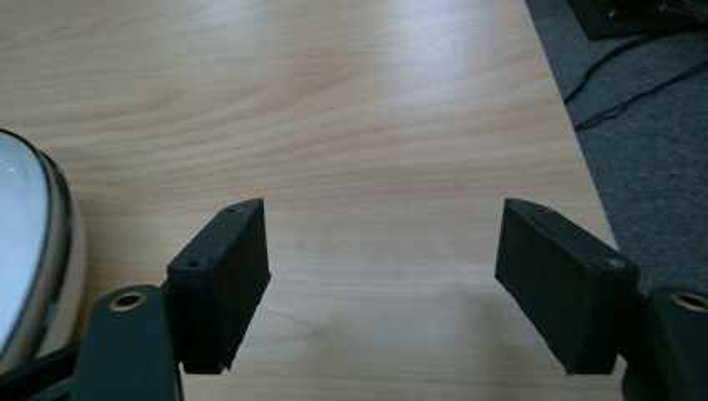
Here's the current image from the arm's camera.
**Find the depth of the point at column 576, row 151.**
14.6 centimetres

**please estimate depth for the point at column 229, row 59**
22.4 centimetres

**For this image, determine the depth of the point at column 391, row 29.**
21.2 centimetres

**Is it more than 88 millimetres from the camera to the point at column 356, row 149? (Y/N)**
Y

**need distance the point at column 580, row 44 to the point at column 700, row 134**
42.7 centimetres

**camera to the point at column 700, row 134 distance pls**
88.0 centimetres

